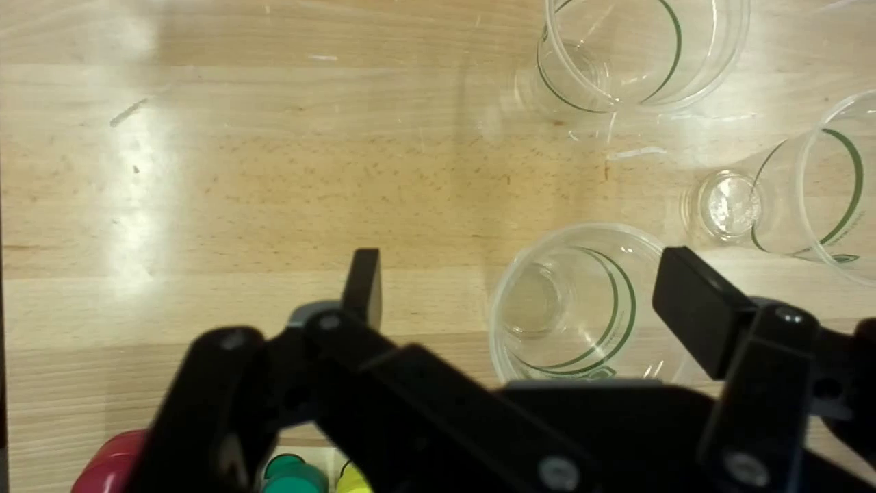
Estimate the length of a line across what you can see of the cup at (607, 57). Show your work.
Physical span: about 14.0 cm
Edge pixels: (535, 57), (737, 57)
Span in the image = 737 - 535 = 202 px
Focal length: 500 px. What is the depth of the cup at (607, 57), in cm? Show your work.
Distance from the camera = focal length * physical span / span in the image = 500 * 14.0 / 202 = 34.7 cm
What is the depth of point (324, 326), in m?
0.110
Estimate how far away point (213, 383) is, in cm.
9.2
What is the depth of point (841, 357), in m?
0.111
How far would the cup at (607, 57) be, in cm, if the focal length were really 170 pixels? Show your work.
Distance from the camera = focal length * physical span / span in the image = 170 * 14.0 / 202 = 11.8 cm
